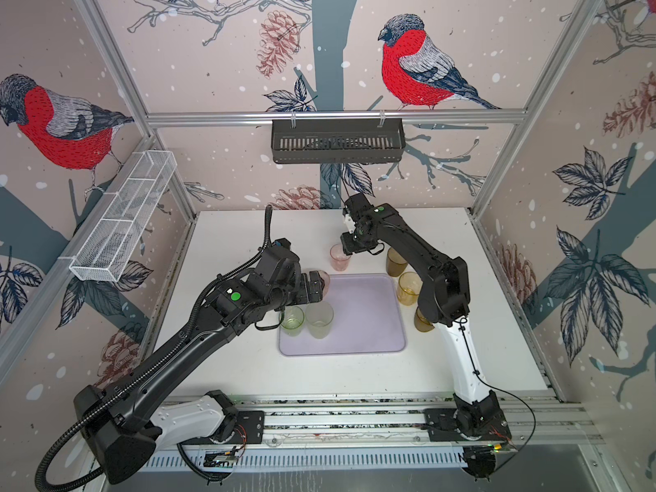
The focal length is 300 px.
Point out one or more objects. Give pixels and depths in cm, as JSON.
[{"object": "black hanging wire basket", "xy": [308, 141], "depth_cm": 107.5}, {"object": "aluminium back crossbar", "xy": [513, 117], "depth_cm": 92.6}, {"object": "white wire mesh shelf", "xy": [103, 257], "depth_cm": 70.4}, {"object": "aluminium front rail", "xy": [550, 420], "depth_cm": 76.7}]
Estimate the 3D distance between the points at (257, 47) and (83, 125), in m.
0.486
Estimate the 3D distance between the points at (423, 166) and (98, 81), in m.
1.033
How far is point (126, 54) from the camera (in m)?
0.811
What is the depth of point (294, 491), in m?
0.667
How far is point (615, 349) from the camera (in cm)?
67.4
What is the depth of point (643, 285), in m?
0.608
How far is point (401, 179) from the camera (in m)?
1.166
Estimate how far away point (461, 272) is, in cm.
60.8
